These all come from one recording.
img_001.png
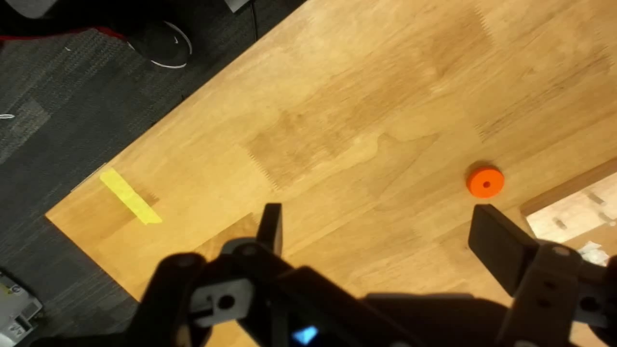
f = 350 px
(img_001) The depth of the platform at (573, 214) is 39.6 cm.
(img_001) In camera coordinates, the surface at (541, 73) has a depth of 35.0 cm.
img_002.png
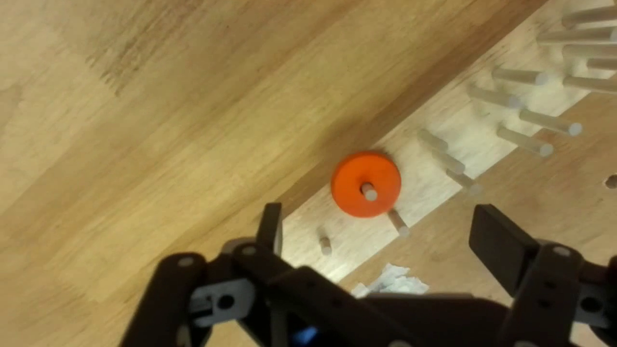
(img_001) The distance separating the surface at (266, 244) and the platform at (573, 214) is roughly 41.3 cm.
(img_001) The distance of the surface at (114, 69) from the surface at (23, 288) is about 119.4 cm.
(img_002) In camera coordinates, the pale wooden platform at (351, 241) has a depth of 21.4 cm.
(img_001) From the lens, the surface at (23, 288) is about 165.1 cm away.
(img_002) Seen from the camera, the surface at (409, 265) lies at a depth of 22.8 cm.
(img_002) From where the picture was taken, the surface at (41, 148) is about 19.2 cm away.
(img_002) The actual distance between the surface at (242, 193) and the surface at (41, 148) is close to 11.0 cm.
